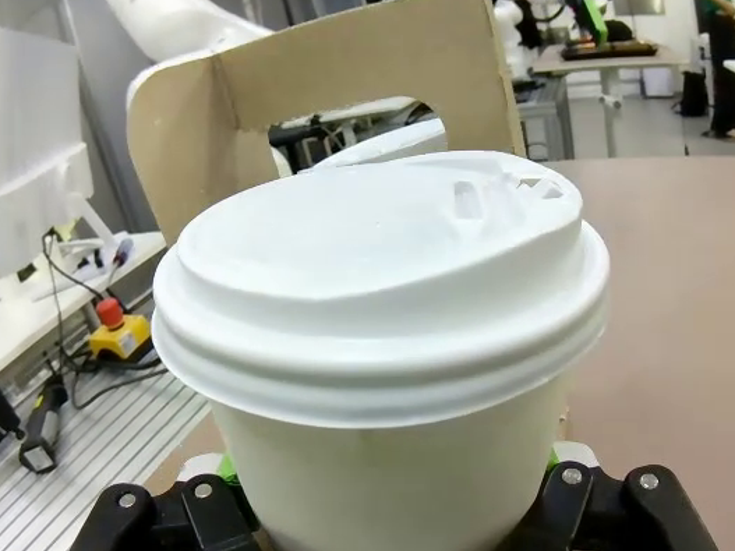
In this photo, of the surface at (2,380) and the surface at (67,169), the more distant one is the surface at (67,169).
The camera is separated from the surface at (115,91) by 10.7 ft.
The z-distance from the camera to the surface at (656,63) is 4.7 ft.
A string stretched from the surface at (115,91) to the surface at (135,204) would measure 2.9 ft.
